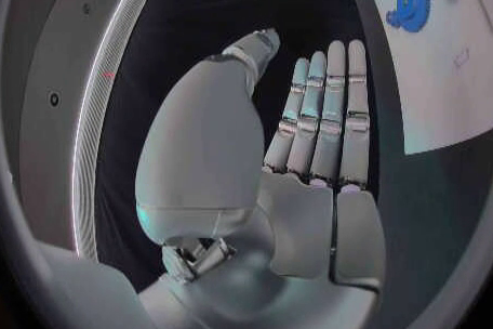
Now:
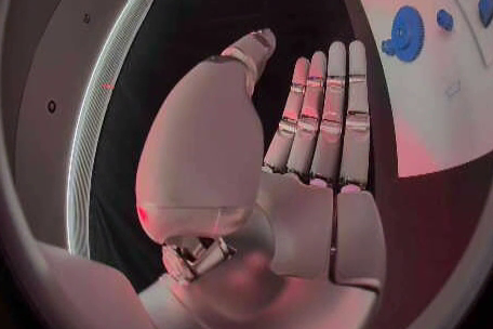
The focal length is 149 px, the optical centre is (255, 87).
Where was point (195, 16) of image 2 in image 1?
[195, 0]
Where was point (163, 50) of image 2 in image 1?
[164, 35]
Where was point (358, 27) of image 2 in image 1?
[362, 3]
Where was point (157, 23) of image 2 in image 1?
[157, 9]
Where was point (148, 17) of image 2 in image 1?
[148, 4]
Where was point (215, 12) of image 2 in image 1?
out of view
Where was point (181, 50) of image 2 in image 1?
[181, 34]
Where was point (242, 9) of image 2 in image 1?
out of view
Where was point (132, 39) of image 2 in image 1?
[132, 27]
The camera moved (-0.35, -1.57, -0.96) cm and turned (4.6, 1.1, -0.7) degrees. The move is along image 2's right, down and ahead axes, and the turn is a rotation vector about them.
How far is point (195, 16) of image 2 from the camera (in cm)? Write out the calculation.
In image 1: (195, 0)
Lens distortion: too large to triangulate
Depth ≈ 99.8 cm
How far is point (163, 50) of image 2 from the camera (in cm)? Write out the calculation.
In image 1: (164, 35)
Lens distortion: too large to triangulate
Depth ≈ 96.1 cm
